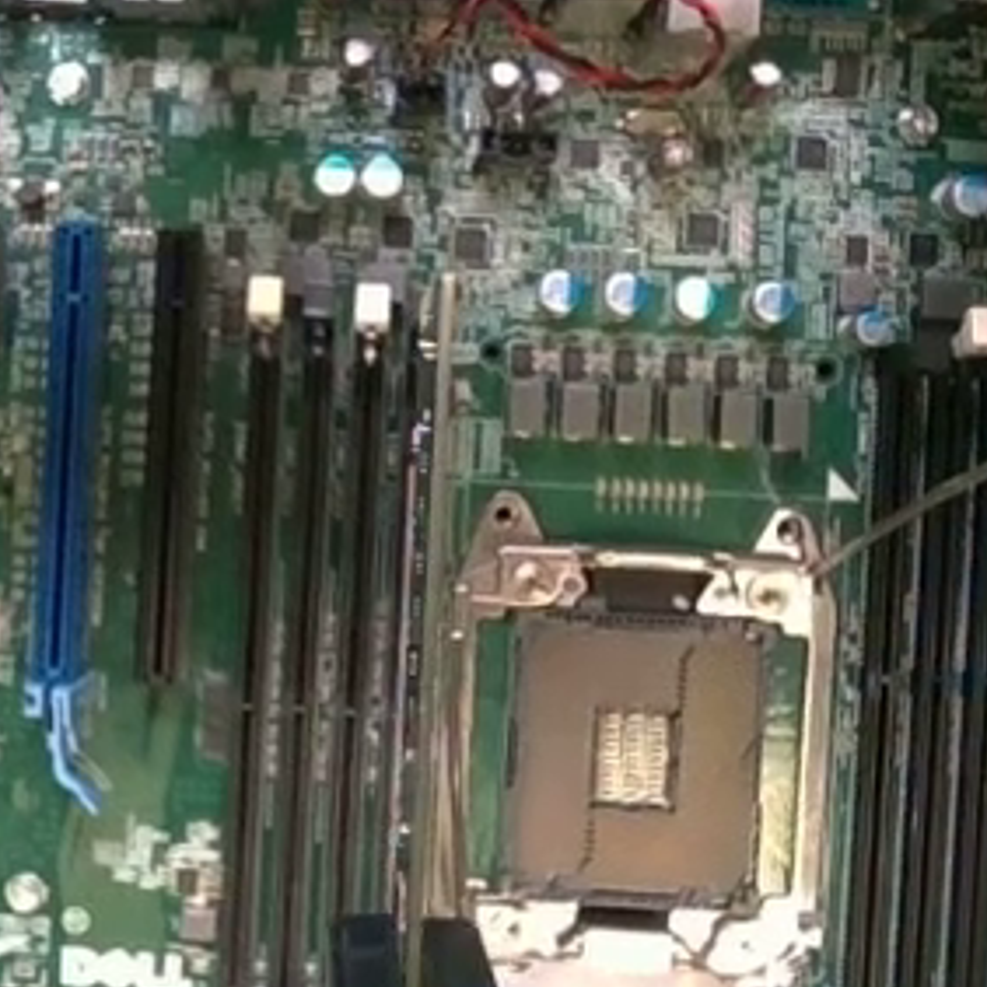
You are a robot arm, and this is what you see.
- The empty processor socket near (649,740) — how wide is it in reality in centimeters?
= 4.8
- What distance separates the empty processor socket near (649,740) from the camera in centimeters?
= 27.6
